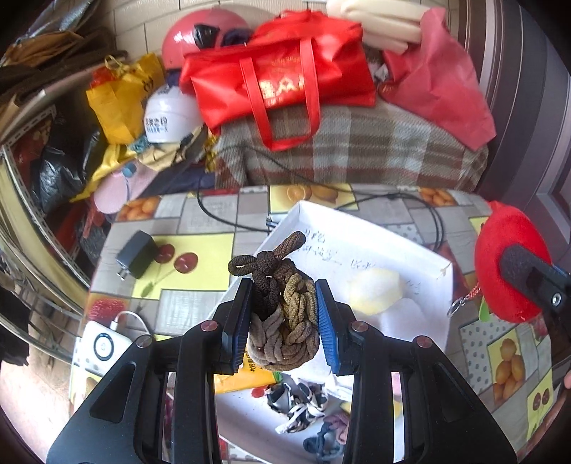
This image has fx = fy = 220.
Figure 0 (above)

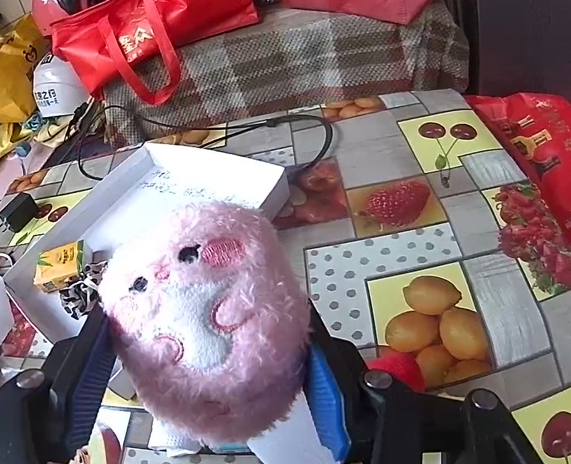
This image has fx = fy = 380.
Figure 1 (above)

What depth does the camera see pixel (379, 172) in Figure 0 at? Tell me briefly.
0.494 m.
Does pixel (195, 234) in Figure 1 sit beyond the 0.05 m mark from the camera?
yes
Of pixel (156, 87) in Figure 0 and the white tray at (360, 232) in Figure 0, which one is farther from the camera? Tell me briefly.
pixel (156, 87) in Figure 0
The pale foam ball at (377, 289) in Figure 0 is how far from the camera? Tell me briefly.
I'd estimate 0.226 m.
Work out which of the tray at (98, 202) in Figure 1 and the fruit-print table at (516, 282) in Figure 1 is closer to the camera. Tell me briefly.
The fruit-print table.
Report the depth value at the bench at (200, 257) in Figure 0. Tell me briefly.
About 0.317 m.
